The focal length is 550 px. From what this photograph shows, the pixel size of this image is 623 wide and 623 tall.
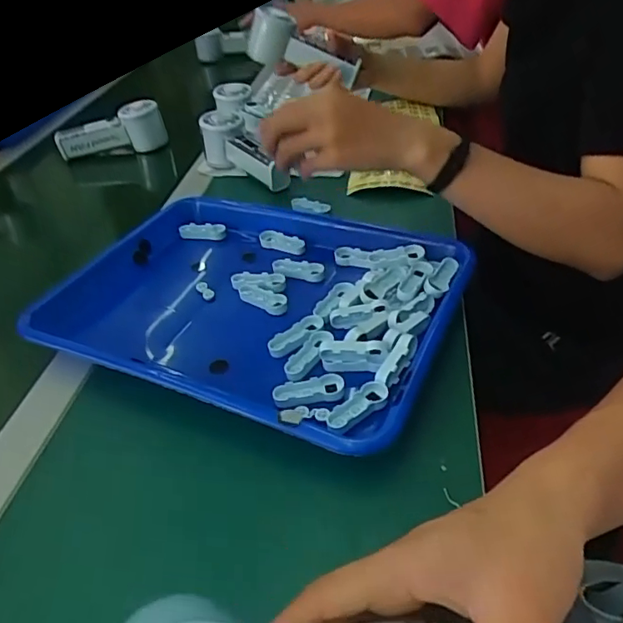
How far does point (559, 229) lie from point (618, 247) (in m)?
0.060

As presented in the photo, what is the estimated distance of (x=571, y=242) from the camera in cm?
46.4

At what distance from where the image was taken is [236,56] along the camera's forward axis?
84.3 centimetres

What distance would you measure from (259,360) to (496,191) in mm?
231

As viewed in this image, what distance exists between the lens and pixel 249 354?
42.4 centimetres

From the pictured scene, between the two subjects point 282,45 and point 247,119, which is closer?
point 282,45

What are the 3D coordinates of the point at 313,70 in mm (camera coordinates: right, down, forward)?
(2, -282, 637)

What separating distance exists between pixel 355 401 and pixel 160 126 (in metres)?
0.517

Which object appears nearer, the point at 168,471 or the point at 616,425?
the point at 616,425

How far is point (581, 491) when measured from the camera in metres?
0.230

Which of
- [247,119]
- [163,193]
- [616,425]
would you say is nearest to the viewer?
[616,425]

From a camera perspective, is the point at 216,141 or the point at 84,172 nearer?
the point at 216,141

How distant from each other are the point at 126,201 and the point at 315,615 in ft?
2.448

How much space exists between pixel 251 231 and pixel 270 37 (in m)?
0.244

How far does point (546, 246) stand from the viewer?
466mm

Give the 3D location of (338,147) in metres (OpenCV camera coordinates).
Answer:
(0.020, -0.122, 0.406)

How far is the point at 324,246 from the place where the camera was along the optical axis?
20.65 inches

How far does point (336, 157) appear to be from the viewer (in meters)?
0.417

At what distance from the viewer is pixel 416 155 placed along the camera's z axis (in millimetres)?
441

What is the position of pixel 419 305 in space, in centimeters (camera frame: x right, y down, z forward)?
(8.7, -0.5, 43.8)

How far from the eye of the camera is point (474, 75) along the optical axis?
0.766 m

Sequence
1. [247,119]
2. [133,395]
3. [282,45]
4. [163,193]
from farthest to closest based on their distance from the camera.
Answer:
[163,193] > [247,119] > [282,45] > [133,395]

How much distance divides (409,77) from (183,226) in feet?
1.185
